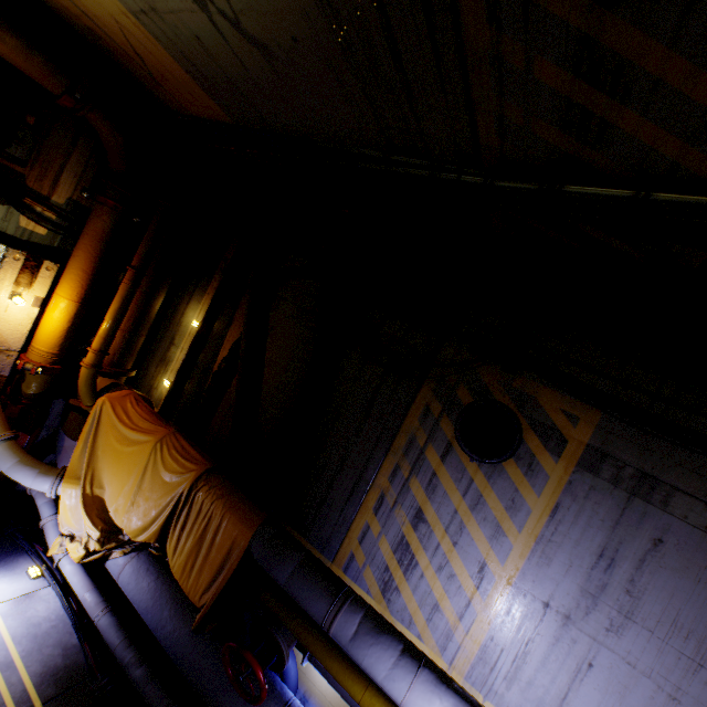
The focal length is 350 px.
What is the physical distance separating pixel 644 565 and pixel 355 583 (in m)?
3.50

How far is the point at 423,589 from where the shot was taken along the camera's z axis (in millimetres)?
4672

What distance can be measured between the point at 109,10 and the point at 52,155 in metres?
2.50

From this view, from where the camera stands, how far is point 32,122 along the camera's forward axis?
4.83 m

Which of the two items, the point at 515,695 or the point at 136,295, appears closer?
the point at 515,695

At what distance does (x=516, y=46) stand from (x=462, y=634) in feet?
19.2

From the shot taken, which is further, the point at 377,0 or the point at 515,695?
the point at 515,695

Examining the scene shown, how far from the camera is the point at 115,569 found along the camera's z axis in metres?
5.28

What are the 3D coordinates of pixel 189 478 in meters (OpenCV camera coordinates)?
(-2.33, 1.78, 5.01)

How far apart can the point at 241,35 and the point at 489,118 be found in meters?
2.47

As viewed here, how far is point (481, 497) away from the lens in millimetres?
4574

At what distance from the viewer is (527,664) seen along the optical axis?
161 inches

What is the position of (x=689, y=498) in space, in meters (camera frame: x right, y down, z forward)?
(3.57, 1.54, 3.75)

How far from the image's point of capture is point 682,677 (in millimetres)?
3549

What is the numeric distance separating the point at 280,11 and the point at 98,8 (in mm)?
2865

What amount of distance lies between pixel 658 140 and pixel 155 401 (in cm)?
838

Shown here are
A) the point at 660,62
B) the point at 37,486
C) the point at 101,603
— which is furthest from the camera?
the point at 37,486

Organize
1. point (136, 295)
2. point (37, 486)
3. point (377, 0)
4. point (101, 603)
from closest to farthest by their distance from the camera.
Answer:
point (377, 0) → point (101, 603) → point (37, 486) → point (136, 295)

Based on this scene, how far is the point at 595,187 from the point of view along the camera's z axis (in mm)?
3033

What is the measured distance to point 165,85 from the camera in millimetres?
5145

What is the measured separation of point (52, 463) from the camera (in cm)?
733

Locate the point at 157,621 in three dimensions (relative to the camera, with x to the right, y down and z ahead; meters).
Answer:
(-2.66, 3.64, 4.80)

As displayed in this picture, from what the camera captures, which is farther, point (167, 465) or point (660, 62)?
point (167, 465)
